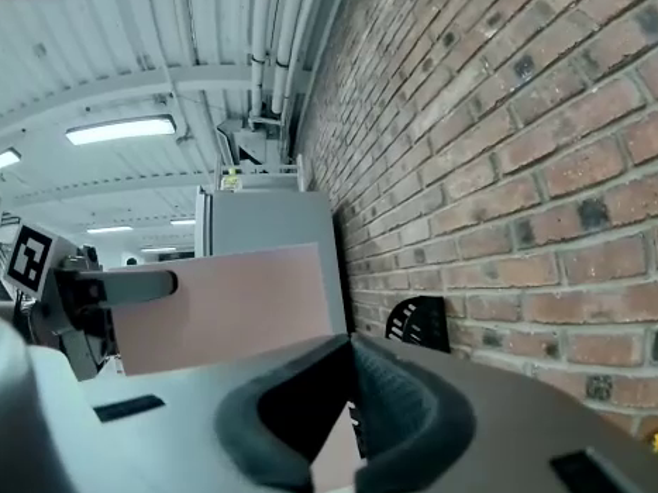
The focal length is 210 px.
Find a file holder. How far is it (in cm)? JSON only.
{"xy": [417, 321], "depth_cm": 39.7}
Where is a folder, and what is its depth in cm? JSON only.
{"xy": [231, 299], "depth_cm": 19.3}
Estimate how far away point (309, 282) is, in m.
0.23
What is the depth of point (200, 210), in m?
0.70
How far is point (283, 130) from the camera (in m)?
1.79
